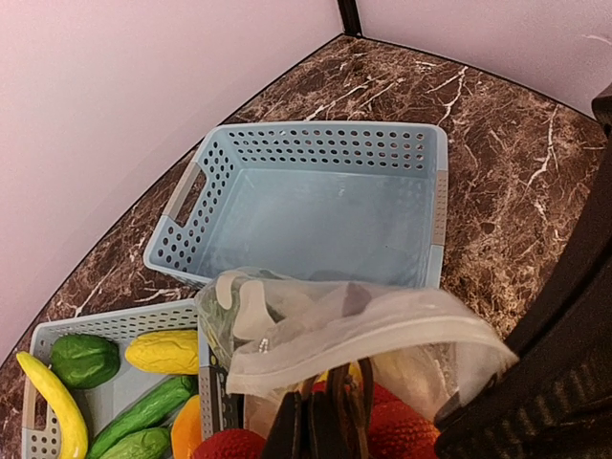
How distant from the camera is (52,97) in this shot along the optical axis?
359 millimetres

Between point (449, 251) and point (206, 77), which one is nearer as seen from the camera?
point (449, 251)

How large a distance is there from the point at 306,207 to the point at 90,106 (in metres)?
0.367

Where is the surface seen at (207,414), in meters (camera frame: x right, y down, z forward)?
(-0.072, 0.145, 0.225)

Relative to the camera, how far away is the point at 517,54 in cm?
42.7

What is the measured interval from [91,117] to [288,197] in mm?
336

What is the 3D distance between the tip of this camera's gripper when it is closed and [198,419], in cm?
22.2

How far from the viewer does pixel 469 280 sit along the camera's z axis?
11.87 inches

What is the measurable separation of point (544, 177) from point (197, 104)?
0.558 metres

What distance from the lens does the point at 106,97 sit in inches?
16.58

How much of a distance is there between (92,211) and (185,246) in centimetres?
25.8

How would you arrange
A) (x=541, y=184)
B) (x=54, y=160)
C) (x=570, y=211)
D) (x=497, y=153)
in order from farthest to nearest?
(x=54, y=160) > (x=497, y=153) > (x=541, y=184) > (x=570, y=211)

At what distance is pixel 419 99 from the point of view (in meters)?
0.459

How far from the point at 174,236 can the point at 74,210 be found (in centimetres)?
26.4

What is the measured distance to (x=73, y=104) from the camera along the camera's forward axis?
388 millimetres

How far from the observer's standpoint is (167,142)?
0.536 metres

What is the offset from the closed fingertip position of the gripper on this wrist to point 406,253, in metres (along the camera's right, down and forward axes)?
(0.114, -0.030, 0.243)

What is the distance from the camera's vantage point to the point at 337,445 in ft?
0.204

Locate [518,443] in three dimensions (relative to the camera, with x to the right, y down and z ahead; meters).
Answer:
(0.038, 0.036, 0.039)

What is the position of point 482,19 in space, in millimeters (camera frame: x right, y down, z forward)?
(327, -374, 432)

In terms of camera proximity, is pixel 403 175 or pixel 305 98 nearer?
pixel 403 175

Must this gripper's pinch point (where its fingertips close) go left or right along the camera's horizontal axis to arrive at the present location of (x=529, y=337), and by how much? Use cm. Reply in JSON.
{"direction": "right", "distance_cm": 3.6}

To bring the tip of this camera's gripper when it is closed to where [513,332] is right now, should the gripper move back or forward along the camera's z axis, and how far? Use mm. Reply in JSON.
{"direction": "back", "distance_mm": 44}

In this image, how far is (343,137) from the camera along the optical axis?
37.8 centimetres

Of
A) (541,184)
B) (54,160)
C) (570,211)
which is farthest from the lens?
(54,160)

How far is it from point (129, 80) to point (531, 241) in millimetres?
594
